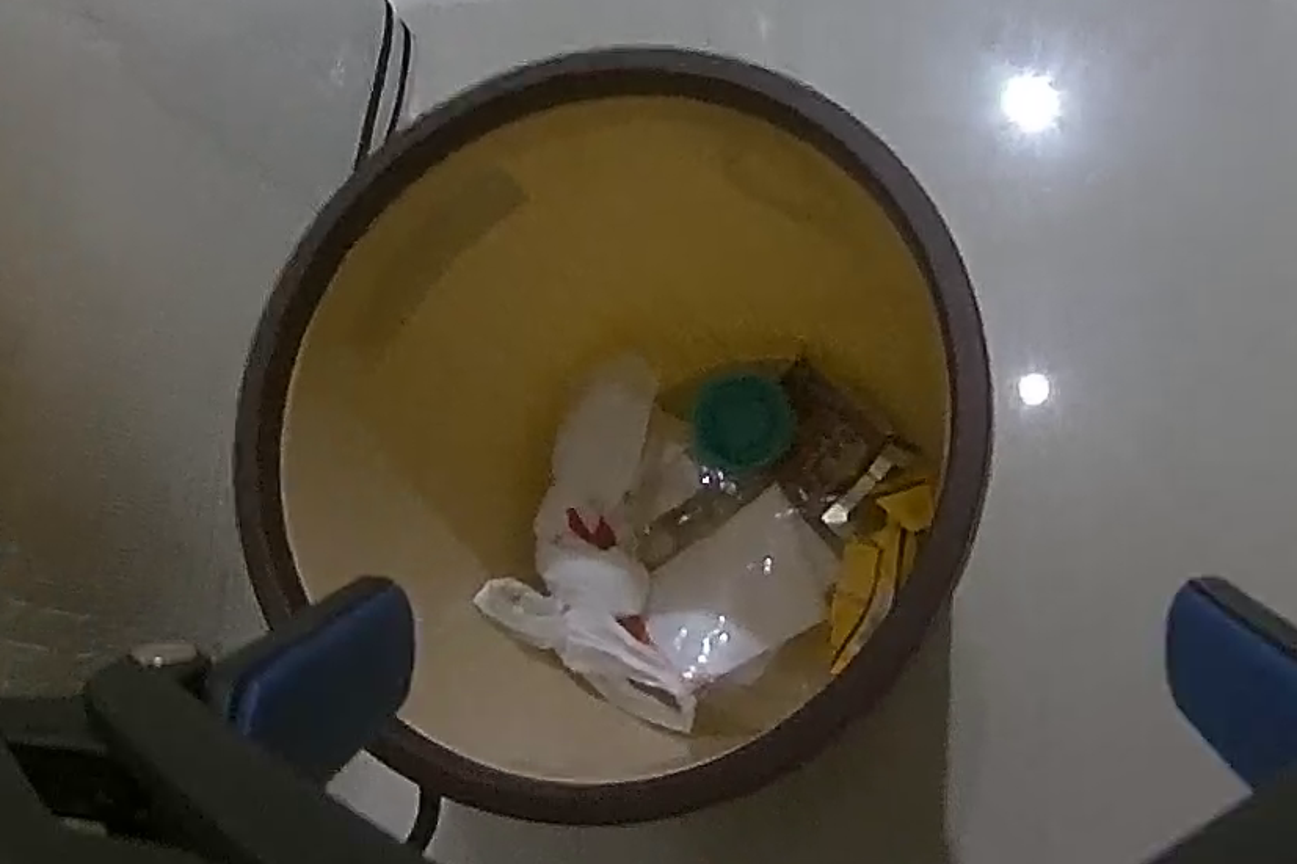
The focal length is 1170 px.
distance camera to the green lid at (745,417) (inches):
22.8
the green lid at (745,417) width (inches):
2.1
